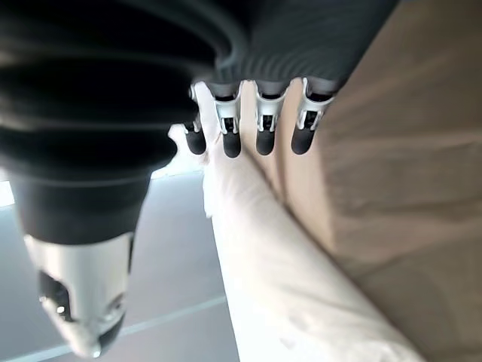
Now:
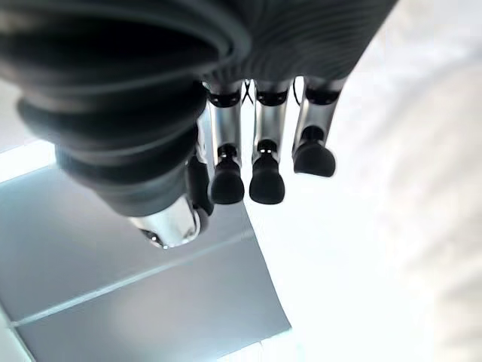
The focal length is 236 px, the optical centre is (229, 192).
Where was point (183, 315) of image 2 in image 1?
out of view
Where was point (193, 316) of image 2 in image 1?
out of view
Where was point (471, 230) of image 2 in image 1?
[325, 303]
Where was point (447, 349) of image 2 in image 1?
out of view
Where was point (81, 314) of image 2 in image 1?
out of view
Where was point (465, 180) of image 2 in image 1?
[320, 272]
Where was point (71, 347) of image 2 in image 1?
out of view
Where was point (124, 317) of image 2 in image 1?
out of view
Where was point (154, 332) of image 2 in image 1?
out of view
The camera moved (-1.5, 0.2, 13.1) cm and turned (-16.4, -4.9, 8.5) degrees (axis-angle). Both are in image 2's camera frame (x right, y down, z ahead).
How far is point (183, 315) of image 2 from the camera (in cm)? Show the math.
Same point in image 1: out of view, so can't triangulate
Depth by eye ≈ 104.6 cm
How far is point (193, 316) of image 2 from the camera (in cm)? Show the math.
Same point in image 1: out of view, so can't triangulate
Depth by eye ≈ 104.9 cm
